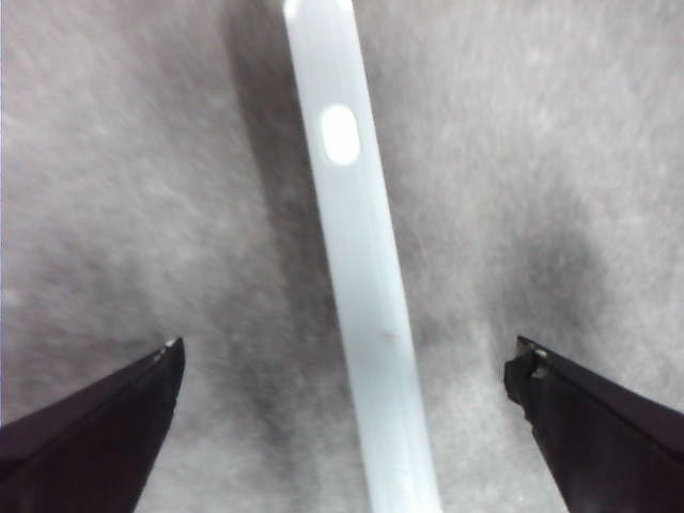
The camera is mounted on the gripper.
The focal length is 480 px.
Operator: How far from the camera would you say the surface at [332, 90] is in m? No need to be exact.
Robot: 0.14
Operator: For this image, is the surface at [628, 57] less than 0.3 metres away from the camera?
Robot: Yes.
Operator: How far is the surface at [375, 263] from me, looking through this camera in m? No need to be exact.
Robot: 0.13
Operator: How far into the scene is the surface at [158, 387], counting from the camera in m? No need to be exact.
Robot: 0.11
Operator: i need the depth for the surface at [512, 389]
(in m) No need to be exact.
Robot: 0.14
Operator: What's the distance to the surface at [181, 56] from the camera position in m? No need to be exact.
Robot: 0.15
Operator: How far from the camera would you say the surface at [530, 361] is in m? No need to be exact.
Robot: 0.12
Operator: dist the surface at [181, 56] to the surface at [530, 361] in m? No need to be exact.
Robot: 0.14
